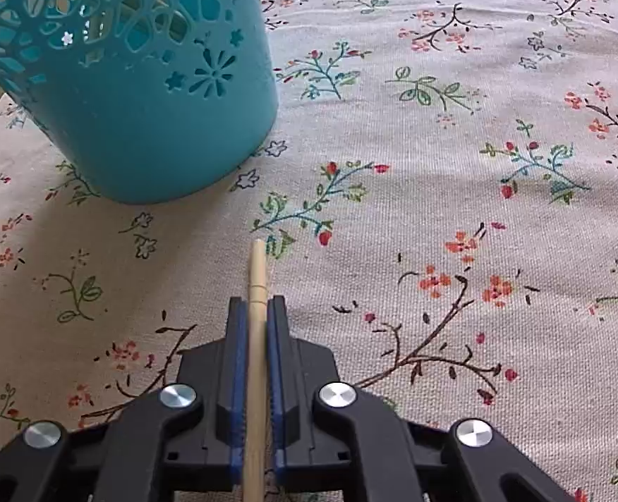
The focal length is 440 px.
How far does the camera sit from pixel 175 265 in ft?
0.491

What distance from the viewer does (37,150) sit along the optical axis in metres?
0.205

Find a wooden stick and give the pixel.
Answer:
[253, 438]

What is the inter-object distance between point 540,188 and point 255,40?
117mm

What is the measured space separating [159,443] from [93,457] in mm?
15

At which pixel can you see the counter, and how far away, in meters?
[541,156], 0.144 meters

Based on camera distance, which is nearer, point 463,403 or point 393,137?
point 463,403

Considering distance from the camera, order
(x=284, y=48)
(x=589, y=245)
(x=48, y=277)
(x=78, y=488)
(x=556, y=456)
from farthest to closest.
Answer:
(x=284, y=48)
(x=48, y=277)
(x=589, y=245)
(x=556, y=456)
(x=78, y=488)

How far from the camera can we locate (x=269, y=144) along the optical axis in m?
0.175

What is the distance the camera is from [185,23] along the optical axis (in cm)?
11.4

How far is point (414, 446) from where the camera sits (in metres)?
0.077

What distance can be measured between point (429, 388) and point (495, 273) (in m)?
0.041

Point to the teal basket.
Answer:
[89, 3]

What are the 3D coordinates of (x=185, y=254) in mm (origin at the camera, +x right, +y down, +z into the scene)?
(-44, 2, 151)

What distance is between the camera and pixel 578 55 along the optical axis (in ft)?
0.556

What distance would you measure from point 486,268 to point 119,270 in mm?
129

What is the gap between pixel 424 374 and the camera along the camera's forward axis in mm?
114

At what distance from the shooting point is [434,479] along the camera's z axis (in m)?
0.071

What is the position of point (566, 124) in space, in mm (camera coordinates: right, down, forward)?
(108, -48, 150)

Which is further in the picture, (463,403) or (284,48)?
(284,48)
